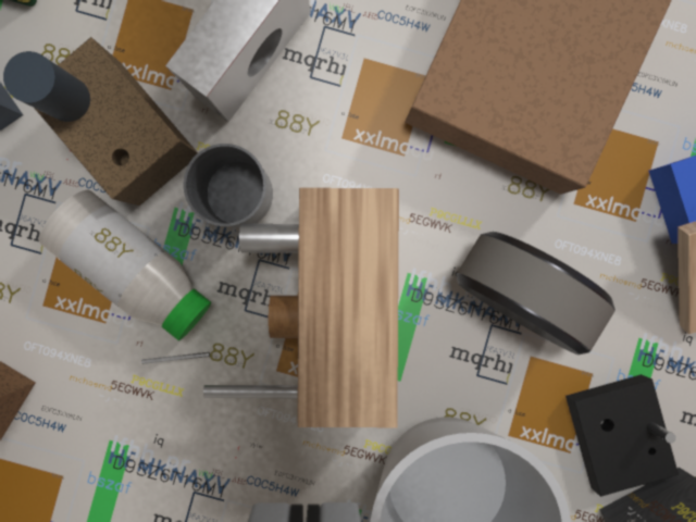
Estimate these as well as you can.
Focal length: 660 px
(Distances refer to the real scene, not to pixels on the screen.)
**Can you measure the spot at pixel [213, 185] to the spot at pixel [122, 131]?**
2.7 inches.

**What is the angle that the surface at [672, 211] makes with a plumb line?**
0°.

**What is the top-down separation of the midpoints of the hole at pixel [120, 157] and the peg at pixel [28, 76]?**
1.7 inches.

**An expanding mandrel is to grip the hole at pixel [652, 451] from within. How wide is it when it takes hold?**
0.2 inches.

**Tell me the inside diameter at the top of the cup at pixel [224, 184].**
1.7 inches.

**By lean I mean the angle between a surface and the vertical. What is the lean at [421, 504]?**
90°.

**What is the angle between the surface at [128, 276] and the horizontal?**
2°.

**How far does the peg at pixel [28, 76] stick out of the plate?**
1.8 inches.

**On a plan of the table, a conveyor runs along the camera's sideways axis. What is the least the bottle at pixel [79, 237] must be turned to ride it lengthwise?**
39°.

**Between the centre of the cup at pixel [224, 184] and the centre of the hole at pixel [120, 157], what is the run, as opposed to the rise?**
2.4 inches.

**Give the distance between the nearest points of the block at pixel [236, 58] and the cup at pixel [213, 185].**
0.9 inches.

